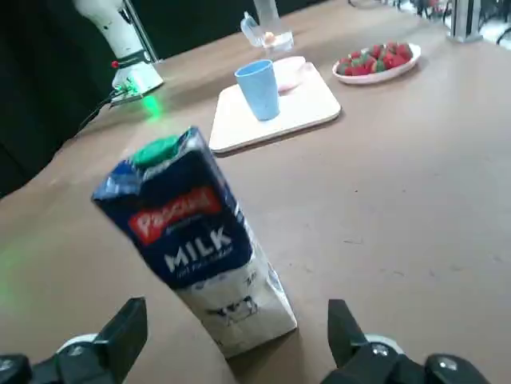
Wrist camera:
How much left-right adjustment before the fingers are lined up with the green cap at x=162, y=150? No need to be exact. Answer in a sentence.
The left-right offset of the green cap at x=162, y=150 with respect to the end effector is 51 millimeters to the left.
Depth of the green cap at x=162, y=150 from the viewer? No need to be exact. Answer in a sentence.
From the viewpoint of this photo, the green cap at x=162, y=150 is 194 millimeters away.
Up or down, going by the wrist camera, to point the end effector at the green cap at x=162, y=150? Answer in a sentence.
In the gripper's camera frame, the direction toward the green cap at x=162, y=150 is up.
